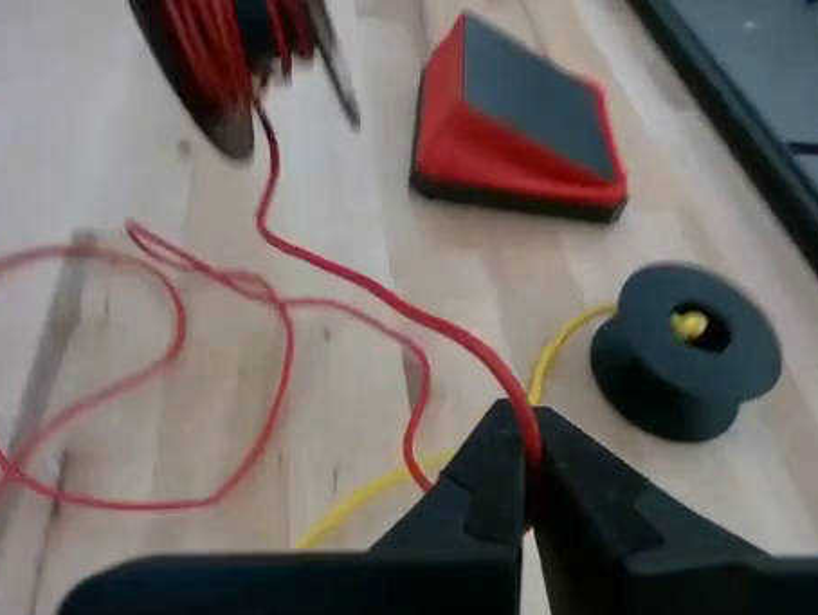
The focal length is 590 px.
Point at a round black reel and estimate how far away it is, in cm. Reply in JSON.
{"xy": [678, 385], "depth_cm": 20.8}
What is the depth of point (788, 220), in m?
0.332
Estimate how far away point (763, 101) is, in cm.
204.1
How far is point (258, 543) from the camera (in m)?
0.183
